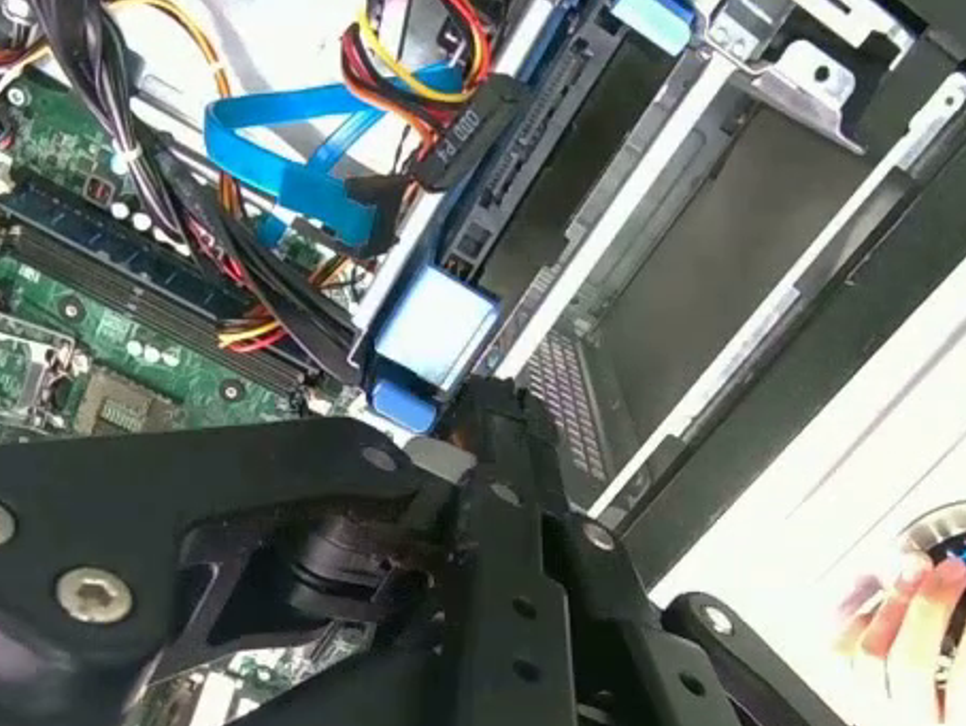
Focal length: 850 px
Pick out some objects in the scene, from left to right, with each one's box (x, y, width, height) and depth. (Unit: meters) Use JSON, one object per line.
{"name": "blue flat cable", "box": [204, 64, 258, 183], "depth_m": 0.165}
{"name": "multicolored wire bundle", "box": [219, 255, 132, 98], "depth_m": 0.303}
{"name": "blue flat cable", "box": [306, 109, 79, 63], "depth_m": 0.286}

